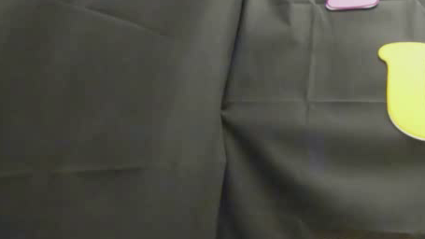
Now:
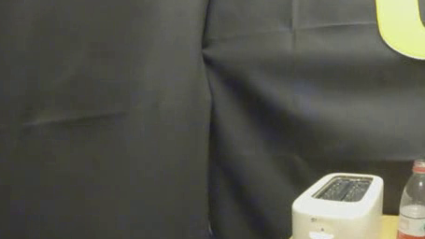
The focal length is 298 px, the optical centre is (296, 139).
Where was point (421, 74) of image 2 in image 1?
[424, 152]
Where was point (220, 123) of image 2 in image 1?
[232, 183]
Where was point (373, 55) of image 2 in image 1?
[379, 133]
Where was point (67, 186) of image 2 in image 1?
[87, 229]
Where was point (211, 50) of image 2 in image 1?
[229, 113]
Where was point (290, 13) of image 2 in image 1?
[307, 84]
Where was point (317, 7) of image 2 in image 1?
[332, 81]
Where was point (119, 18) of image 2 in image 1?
[146, 77]
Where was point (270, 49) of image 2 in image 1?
[285, 118]
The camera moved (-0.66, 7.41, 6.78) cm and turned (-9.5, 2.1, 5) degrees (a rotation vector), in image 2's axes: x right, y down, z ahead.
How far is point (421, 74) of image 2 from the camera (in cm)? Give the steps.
Match in image 1: (424, 152)
Lens distortion: too large to triangulate
Depth by eye ≈ 71.1 cm
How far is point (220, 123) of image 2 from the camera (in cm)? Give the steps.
Match in image 1: (232, 183)
Lens distortion: too large to triangulate
Depth by eye ≈ 90.3 cm
